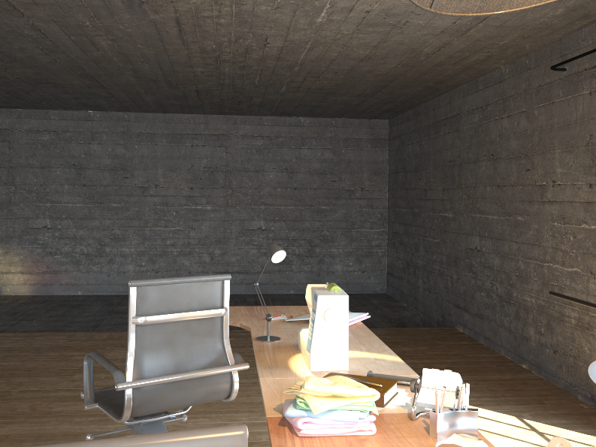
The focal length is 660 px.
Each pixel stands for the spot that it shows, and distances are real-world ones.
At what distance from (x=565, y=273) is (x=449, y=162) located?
264cm

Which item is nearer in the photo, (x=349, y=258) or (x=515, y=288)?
(x=515, y=288)

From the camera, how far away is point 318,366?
233cm

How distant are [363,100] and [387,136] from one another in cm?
205

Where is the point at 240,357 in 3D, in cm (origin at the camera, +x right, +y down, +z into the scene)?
(-24, 56, 285)

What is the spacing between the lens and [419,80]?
6.51 meters

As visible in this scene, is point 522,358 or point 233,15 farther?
point 522,358

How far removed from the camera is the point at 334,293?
237 cm

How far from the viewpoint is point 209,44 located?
5.10 m

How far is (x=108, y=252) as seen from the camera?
31.2 ft

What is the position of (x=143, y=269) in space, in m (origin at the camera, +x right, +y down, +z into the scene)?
(-2.19, 0.65, 9.56)

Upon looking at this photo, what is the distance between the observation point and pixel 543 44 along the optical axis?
4.89 metres

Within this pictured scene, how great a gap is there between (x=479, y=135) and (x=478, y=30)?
6.18ft

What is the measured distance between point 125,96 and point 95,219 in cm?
227

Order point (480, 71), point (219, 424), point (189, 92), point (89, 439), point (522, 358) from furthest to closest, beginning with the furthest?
point (189, 92) → point (480, 71) → point (522, 358) → point (219, 424) → point (89, 439)

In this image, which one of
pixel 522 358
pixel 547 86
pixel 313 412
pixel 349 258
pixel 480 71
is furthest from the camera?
pixel 349 258

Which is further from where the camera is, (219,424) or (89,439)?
(219,424)

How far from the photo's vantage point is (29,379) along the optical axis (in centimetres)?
491

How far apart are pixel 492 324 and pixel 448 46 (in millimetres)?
2541

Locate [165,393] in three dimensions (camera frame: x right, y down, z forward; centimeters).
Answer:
(-51, 66, 264)

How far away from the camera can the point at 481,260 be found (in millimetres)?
6244

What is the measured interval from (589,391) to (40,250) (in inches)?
294

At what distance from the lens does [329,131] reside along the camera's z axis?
384 inches
